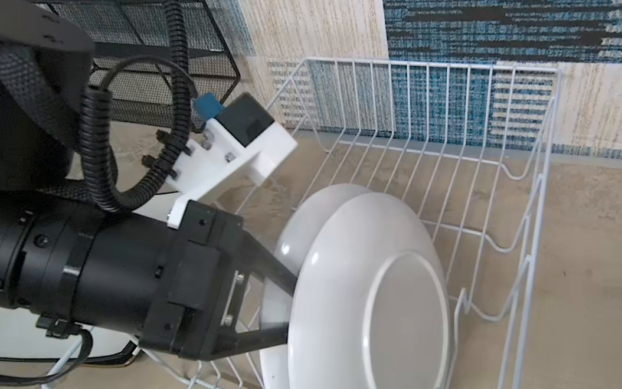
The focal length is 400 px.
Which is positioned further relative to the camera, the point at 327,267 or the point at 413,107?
the point at 413,107

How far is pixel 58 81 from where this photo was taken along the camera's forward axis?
169 millimetres

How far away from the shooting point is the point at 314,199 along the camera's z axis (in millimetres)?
290

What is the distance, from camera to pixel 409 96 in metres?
0.560

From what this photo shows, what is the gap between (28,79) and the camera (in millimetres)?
158

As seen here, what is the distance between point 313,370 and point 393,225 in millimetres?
113

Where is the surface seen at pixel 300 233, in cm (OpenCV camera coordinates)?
(-0.5, 2.5, 26.9)

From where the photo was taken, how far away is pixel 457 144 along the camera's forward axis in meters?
0.541

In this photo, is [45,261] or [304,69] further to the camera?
[304,69]

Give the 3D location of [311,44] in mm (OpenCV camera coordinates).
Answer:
(6, -199, 584)

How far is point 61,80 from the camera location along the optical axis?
0.170 m

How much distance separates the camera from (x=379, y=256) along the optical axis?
0.879 ft

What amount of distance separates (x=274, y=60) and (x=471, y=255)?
0.402 metres

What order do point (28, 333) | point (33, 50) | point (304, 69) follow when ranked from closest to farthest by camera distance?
point (33, 50) → point (28, 333) → point (304, 69)

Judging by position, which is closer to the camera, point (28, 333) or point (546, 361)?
point (546, 361)

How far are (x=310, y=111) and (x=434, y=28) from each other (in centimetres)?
24.3

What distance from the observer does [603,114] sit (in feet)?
1.480

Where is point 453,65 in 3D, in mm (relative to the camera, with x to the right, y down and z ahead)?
(183, -153, 491)

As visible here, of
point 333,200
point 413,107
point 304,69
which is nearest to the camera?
point 333,200

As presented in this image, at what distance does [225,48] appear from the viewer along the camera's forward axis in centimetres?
60.8

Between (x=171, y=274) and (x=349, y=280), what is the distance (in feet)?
0.353

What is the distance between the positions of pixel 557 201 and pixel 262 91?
473 millimetres

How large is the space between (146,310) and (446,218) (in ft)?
1.175
